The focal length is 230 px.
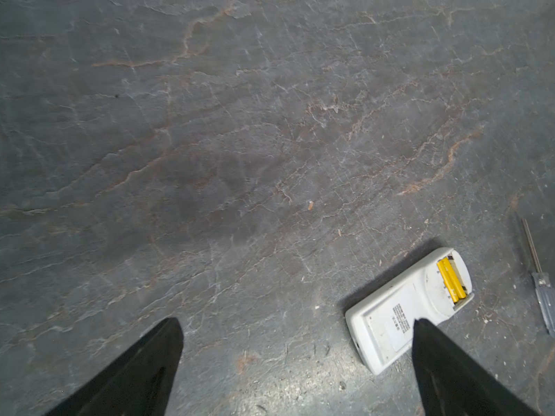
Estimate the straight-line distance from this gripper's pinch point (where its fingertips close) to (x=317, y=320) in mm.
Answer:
134

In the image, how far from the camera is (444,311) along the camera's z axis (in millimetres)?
224

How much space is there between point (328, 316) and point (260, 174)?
0.14m

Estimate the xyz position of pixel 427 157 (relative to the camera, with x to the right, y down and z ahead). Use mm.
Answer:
(185, -57, 270)

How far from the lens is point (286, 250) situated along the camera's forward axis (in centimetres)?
22.0

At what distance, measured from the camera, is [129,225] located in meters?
0.20

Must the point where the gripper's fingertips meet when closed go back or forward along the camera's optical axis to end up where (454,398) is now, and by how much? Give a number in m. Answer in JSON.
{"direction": "back", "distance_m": 0.027}

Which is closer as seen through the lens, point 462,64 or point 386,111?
point 386,111

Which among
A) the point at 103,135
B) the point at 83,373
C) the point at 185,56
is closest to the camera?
the point at 83,373

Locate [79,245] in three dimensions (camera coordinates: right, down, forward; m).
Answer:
(-0.149, 0.026, 0.189)

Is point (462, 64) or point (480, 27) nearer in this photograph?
point (462, 64)

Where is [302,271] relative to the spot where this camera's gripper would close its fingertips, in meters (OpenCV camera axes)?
(0.018, 0.008, 0.125)

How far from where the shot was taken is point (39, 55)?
20.3 centimetres

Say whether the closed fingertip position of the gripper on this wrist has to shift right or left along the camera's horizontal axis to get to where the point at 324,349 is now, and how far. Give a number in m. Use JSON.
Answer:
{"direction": "right", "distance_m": 0.038}

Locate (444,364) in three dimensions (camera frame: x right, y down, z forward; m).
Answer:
(0.054, 0.047, 0.072)

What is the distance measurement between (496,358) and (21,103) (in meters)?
0.51

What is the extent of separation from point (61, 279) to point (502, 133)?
1.687ft

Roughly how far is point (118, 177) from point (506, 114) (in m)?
0.49

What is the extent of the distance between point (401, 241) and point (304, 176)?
127 millimetres

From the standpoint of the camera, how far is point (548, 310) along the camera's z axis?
0.892ft

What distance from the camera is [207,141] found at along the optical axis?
0.22 m

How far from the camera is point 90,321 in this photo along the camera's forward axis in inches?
7.24

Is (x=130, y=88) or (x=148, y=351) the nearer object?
(x=148, y=351)

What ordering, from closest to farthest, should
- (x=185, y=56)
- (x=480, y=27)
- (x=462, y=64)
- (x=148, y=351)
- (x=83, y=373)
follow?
(x=148, y=351), (x=83, y=373), (x=185, y=56), (x=462, y=64), (x=480, y=27)

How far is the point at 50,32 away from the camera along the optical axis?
0.680ft

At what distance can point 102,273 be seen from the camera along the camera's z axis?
0.19 m

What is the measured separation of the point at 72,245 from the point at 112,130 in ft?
0.30
